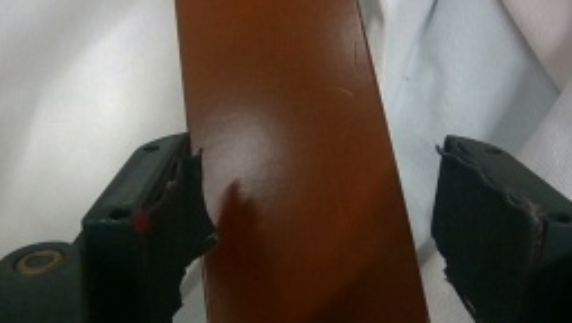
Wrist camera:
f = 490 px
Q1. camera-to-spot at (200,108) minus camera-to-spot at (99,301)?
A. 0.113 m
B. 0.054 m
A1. B

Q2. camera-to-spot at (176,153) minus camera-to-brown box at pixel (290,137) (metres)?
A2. -0.029 m.

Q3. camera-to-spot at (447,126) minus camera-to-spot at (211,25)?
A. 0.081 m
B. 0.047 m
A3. B

